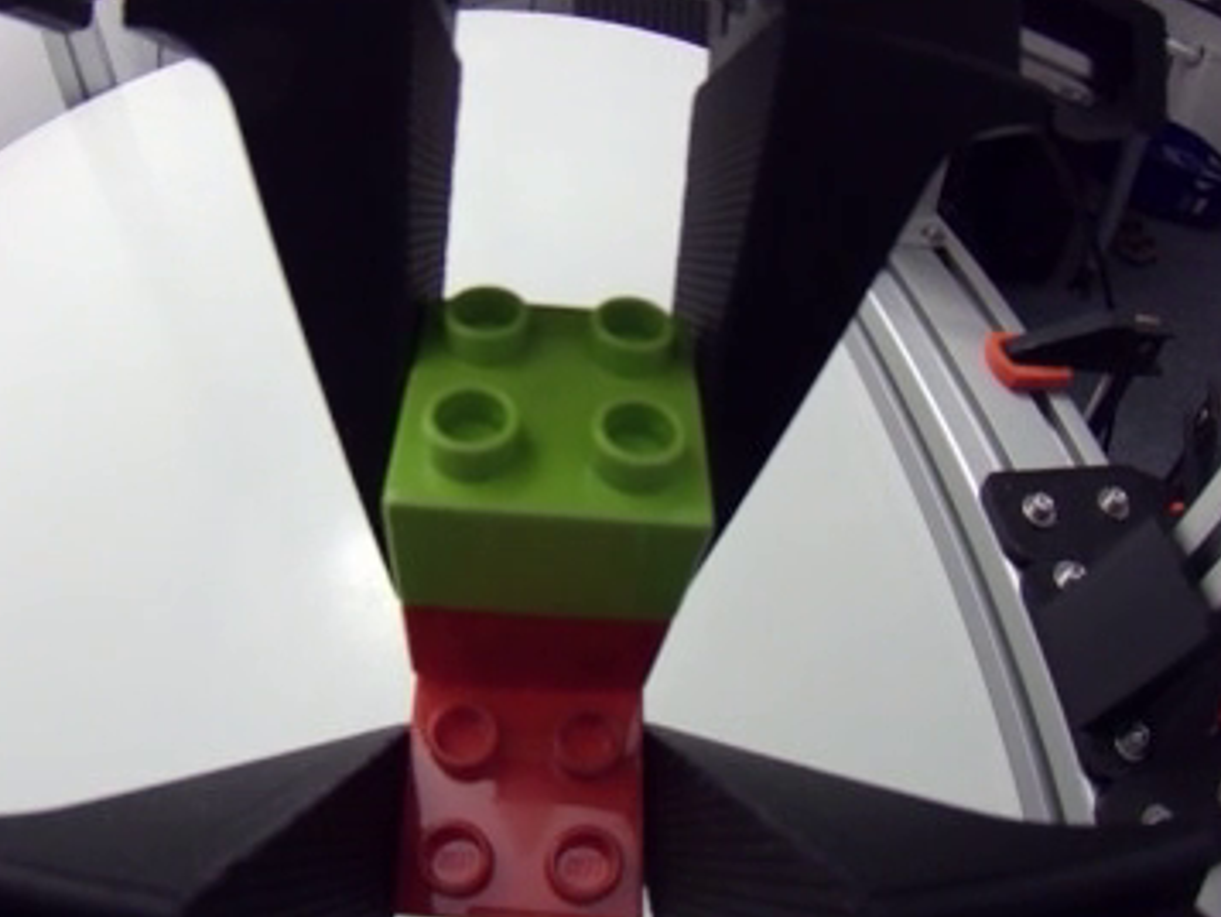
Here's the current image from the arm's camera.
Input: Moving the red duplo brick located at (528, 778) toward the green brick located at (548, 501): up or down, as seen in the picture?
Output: up
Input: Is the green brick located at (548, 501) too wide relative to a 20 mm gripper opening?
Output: yes
